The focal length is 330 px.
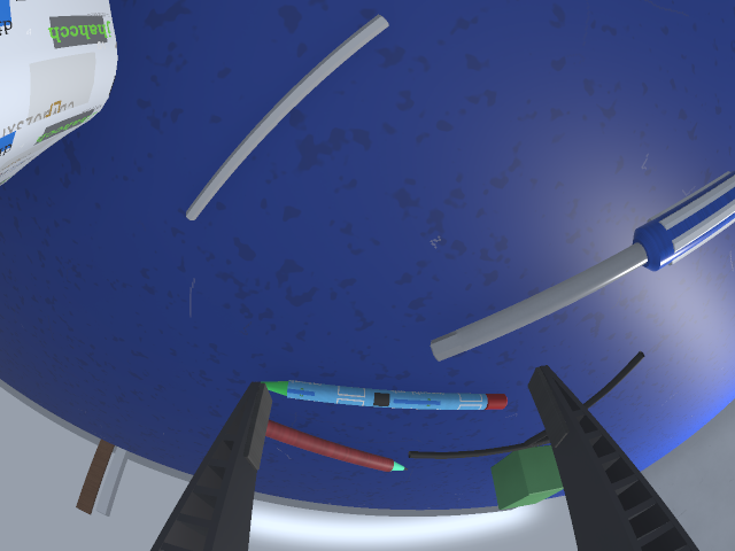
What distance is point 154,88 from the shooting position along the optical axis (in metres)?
0.064

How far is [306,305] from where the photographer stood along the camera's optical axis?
0.109 m

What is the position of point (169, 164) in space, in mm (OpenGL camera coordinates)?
(-56, 32, -77)

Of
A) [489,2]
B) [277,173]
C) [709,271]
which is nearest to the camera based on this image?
[489,2]

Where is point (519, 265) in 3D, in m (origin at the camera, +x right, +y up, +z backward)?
(0.050, 0.003, -0.100)

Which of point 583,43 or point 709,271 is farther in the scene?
point 709,271

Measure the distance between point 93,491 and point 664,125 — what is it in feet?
9.893

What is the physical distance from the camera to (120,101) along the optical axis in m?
0.064

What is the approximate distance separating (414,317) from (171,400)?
0.145 m

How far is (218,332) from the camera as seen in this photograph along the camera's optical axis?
0.385ft

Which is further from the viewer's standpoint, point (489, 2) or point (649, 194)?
point (649, 194)

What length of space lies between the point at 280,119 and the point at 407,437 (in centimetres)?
17.1

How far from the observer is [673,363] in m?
0.149

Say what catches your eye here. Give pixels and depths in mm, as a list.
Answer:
- cube (526, 476): 175 mm
- screwdriver (647, 250): 80 mm
- pen (386, 396): 134 mm

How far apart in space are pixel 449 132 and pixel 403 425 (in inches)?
5.70

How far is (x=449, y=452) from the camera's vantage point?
7.32 inches

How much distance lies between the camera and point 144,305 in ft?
0.359

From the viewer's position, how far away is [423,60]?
0.210ft
